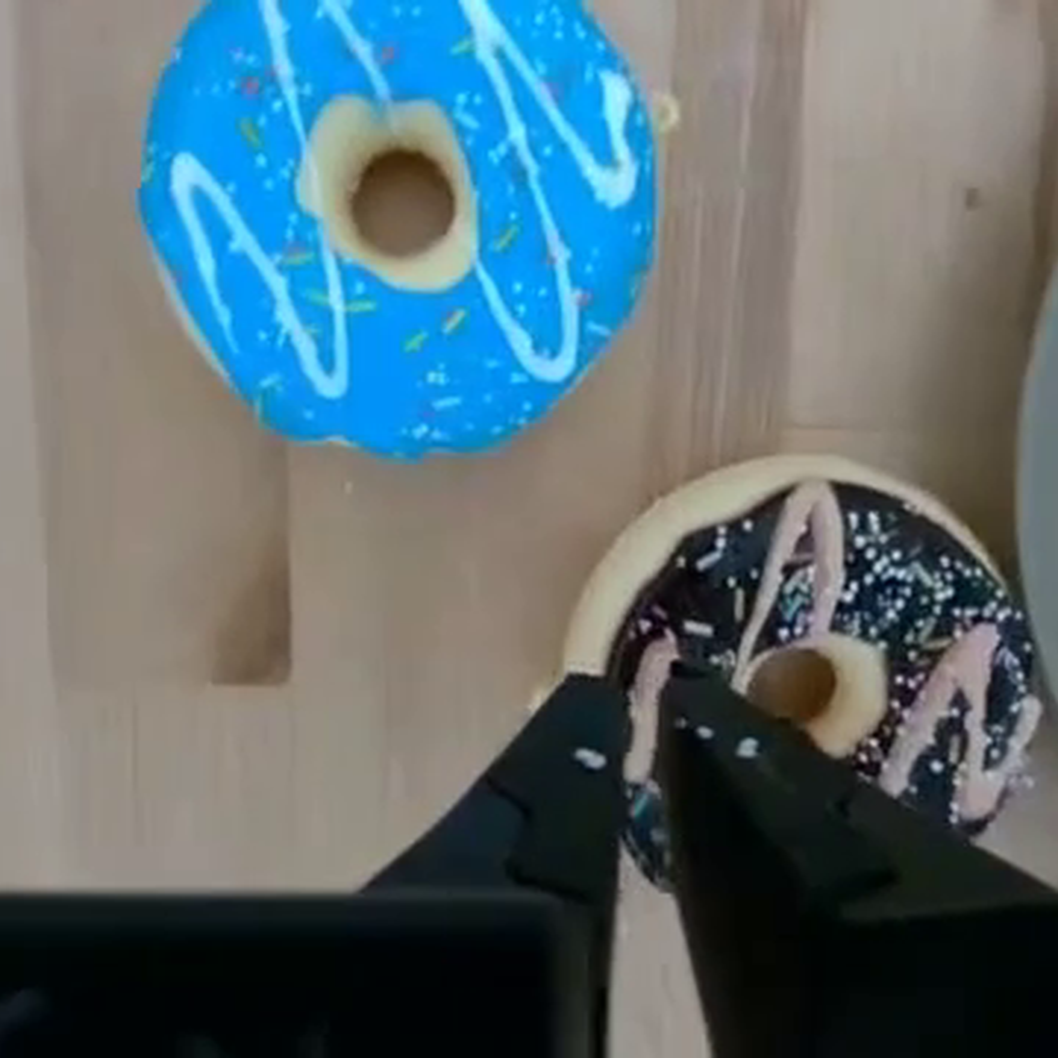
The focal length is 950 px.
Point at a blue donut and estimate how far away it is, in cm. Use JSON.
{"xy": [401, 357], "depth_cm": 14.7}
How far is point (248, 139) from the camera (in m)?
0.140
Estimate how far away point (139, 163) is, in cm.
16.3
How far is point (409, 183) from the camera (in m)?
0.156
